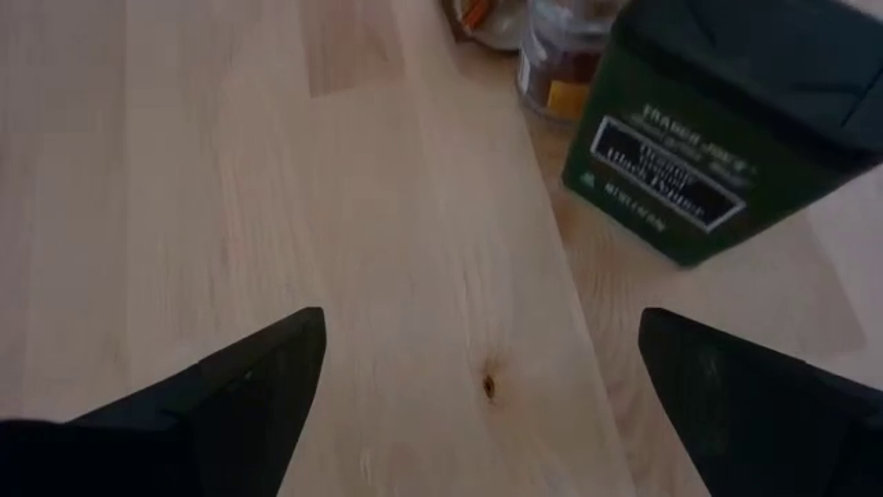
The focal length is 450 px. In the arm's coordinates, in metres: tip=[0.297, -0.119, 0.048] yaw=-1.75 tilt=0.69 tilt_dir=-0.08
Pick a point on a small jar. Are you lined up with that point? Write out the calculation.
Small jar: pixel (566, 35)
Spot straight below the gripper: (487, 355)
Error right in the image ≈ 0.028 m
Error up in the image ≈ 0.088 m
Image right, in the arm's axes = (cos(yaw), sin(yaw)) = (cos(-1.75), sin(-1.75)) = (-0.178, -0.984)
Image up, in the arm's axes = (-sin(yaw), cos(yaw)) = (0.984, -0.178)
Move = error right * image right + error up * image up = 0.028 * (-0.178, -0.984) + 0.088 * (0.984, -0.178) = (0.082, -0.043) m
Target = tip + move = (0.297, -0.119) + (0.082, -0.043) = (0.379, -0.162) m
Distance to move = sqrt(0.082^2 + (-0.043)^2) = 0.093 m
Lined up (within 0.02 m)? 0.093 >= 0.02, so no
